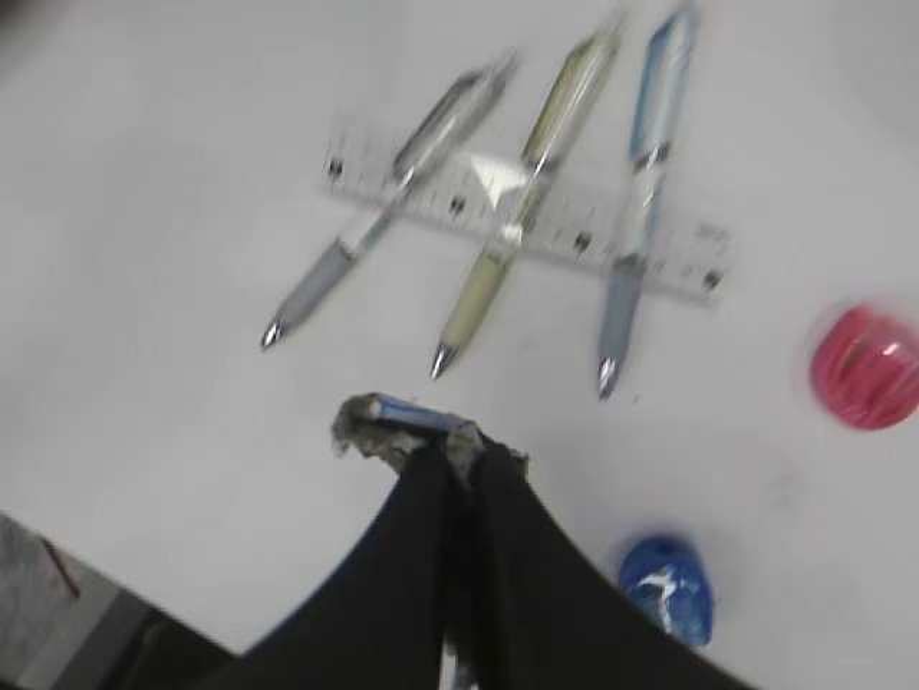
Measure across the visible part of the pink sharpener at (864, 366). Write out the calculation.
True span ≈ 4.5 cm
Opposite edges: (864, 305), (864, 429)
Span in the image = 429 − 305 = 124 px
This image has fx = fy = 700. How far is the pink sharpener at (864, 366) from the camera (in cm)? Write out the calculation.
Depth = focal length × true span / span in the image = 700 × 4.5 / 124 = 25.4 cm
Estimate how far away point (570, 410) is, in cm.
29.3
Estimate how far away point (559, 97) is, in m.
0.26
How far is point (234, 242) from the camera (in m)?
0.30
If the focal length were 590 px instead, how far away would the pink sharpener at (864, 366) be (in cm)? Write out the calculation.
Depth = focal length × true span / span in the image = 590 × 4.5 / 124 = 21.4 cm
